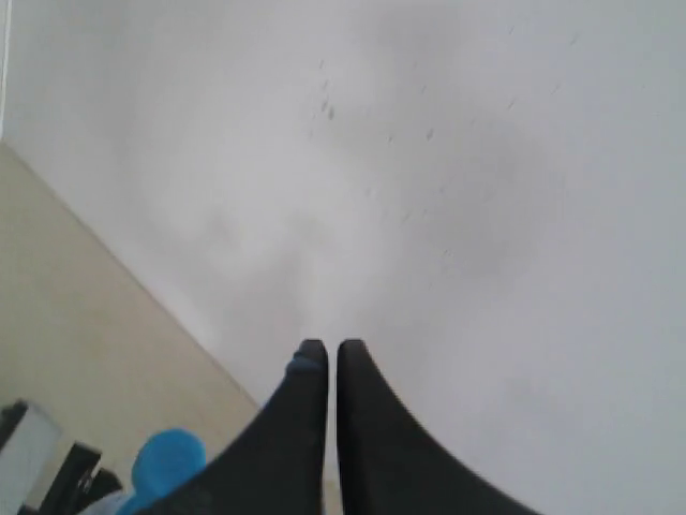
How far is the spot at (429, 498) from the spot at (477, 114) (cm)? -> around 32.7 cm
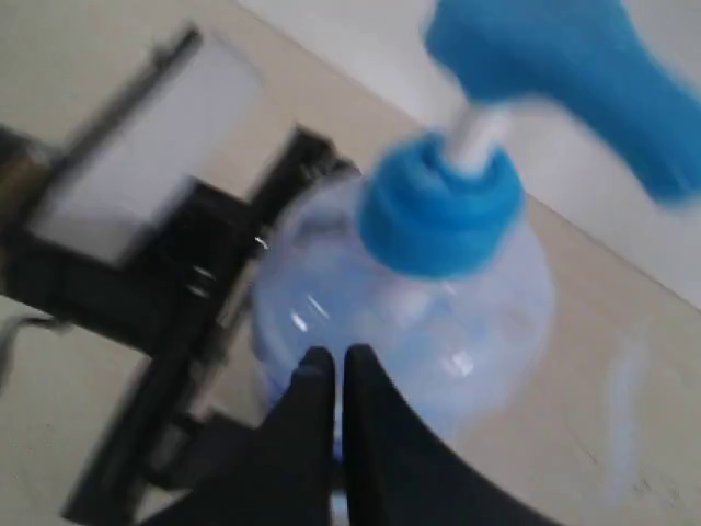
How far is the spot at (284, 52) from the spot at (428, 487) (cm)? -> around 59.4 cm
